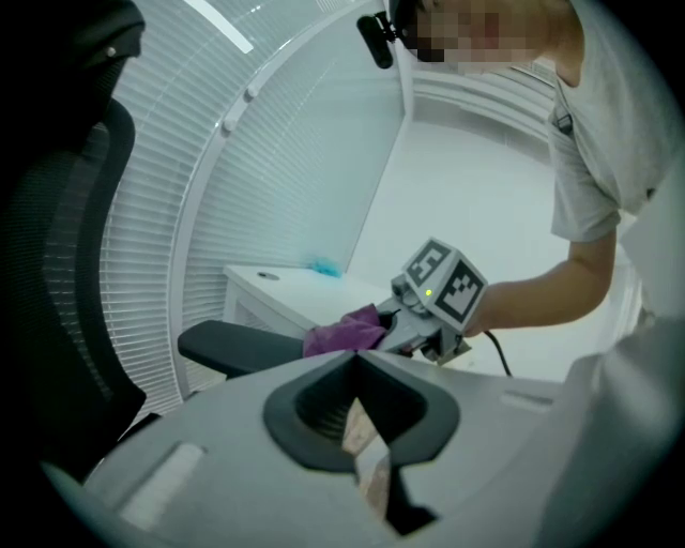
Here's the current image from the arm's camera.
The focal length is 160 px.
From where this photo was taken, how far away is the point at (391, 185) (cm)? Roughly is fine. roughly 126 cm
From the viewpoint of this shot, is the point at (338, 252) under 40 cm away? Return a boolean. false
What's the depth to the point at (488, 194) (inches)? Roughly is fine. roughly 42 in
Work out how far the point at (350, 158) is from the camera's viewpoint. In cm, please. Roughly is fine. roughly 78 cm
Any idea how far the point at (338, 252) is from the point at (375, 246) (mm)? roughly 345 mm
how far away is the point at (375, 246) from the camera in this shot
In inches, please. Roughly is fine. roughly 50 in
